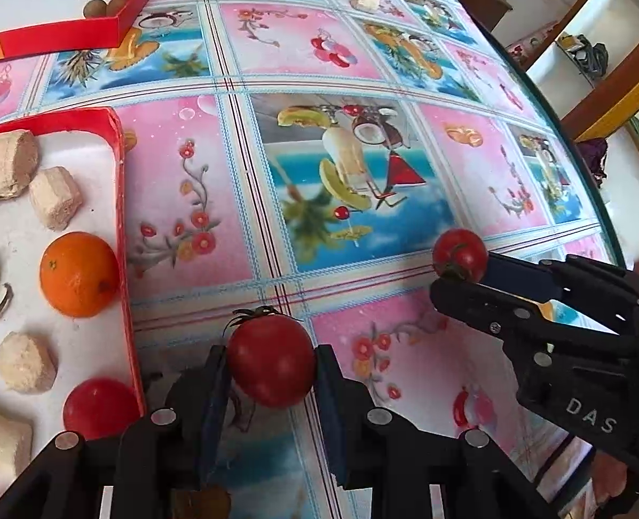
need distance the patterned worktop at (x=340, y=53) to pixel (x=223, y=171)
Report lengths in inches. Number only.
6.9
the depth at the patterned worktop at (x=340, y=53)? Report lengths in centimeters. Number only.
25.2
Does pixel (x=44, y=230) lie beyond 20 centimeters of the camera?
no
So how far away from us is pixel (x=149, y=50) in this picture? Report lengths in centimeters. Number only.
19.0
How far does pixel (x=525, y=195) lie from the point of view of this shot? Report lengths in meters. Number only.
0.273
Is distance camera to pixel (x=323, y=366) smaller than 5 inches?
yes
